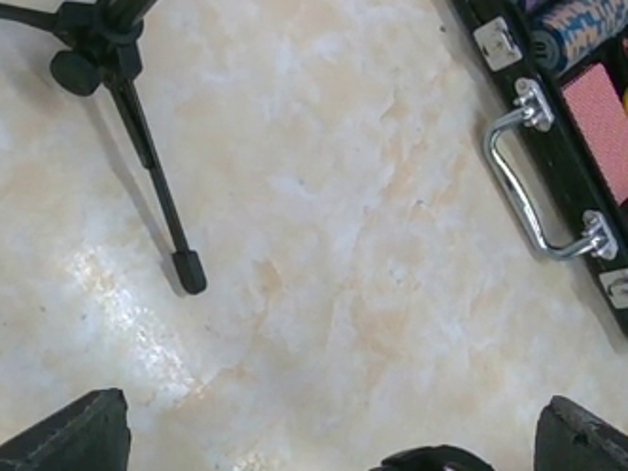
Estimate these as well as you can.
**Question:** Work out whether pixel (606, 82) or pixel (279, 237) is the more distant one.
**Answer:** pixel (606, 82)

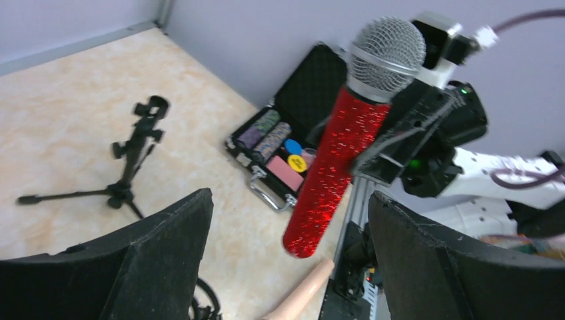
**Question:** Work out whether pixel (423, 203) or pixel (472, 69) is the more distant one.
**Answer:** pixel (423, 203)

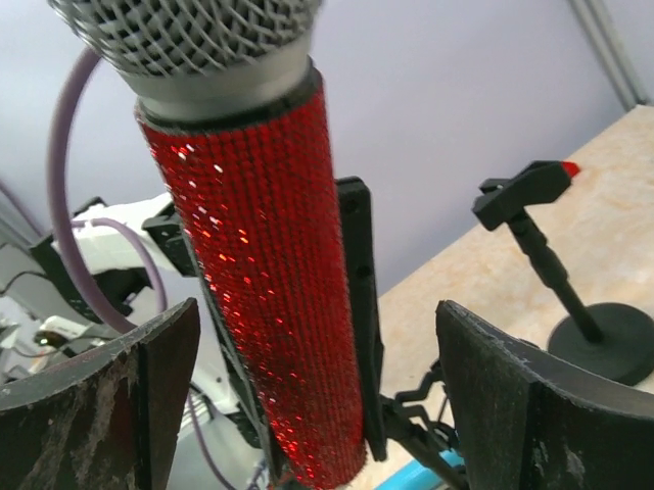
**Question:** Work out whether pixel (247, 251) or pixel (400, 377) is the more distant one.
**Answer:** pixel (400, 377)

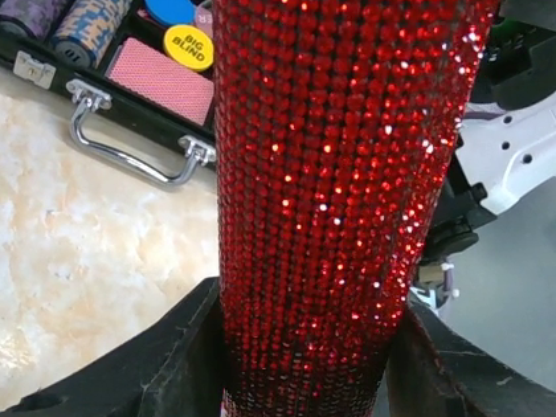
**Question:** Work out whether pixel (539, 130) or pixel (97, 393) is the more distant one.
**Answer:** pixel (539, 130)

